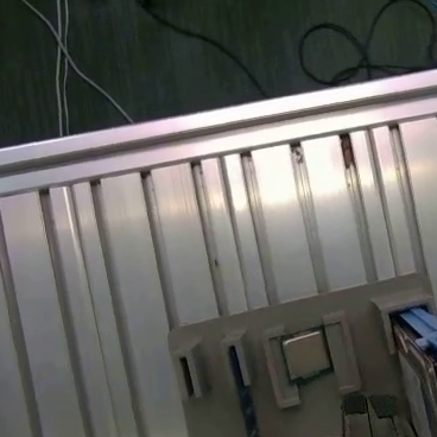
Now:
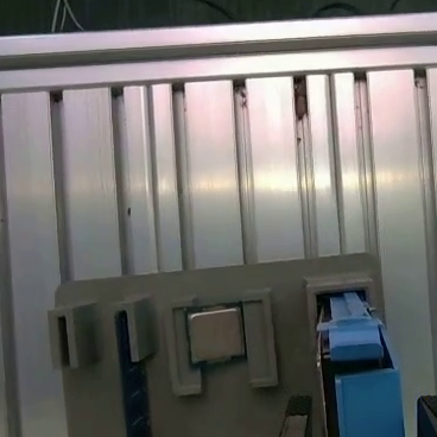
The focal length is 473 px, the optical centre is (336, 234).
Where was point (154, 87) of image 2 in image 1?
[226, 157]
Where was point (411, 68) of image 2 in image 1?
[434, 116]
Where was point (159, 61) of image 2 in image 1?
[226, 134]
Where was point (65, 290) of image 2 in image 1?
[176, 334]
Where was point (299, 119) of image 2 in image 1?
[347, 167]
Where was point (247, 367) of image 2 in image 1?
[335, 378]
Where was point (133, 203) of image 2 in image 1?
[220, 254]
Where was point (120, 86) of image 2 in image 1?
[197, 159]
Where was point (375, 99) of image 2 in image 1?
[408, 144]
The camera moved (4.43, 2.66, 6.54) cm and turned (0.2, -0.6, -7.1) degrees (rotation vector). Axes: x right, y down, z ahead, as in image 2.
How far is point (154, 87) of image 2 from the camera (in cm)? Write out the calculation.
Match in image 1: (226, 157)
Lens distortion: small
With the camera's turn undone = (226, 157) rotated by (-0.2, 0.6, 7.1) degrees = (241, 146)
Parallax in x = 241 - 154 = 87 px
Pixels from centre = 241 - 336 = -95 px
Depth = (focal length · move right - pixels from centre · move ahead) / parallax = (473 · 4.43 - (-95) · 6.54) / 87 = (2095.39 - (-621.3)) / 87 = 2716.69 / 87 = 31.2 cm
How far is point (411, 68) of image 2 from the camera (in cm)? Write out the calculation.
Match in image 1: (434, 116)
Lens distortion: small
With the camera's turn undone = (434, 116) rotated by (-0.2, 0.6, 7.1) degrees = (453, 131)
Parallax in y = 131 - 68 = 63 px
Pixels from centre = 131 - 234 = -103 px
Depth = (focal length · move down - pixels from centre · move ahead) / parallax = (473 · 2.66 - (-103) · 6.54) / 63 = (1258.18 - (-673.62)) / 63 = 1931.8 / 63 = 30.7 cm
